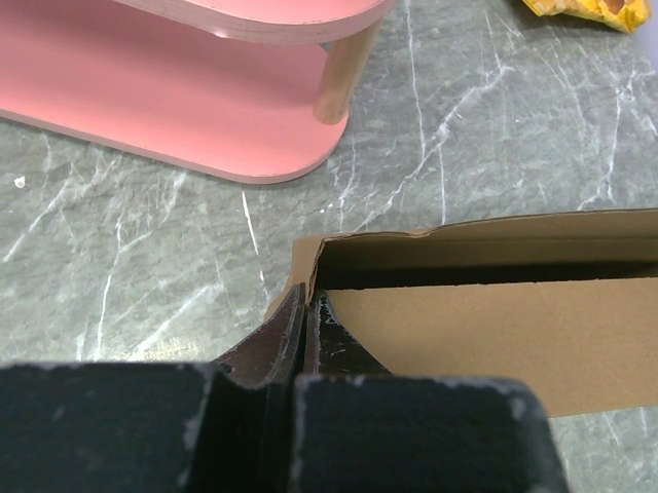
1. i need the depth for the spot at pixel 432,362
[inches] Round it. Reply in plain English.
Relative to the camera, the spot at pixel 432,362 sits at a depth of 7 in.
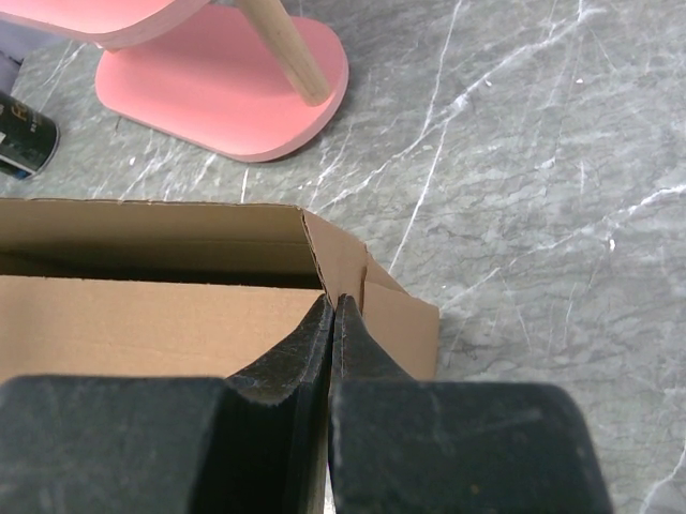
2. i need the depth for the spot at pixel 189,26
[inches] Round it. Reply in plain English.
Relative to the camera, the spot at pixel 189,26 sits at a depth of 21 in.
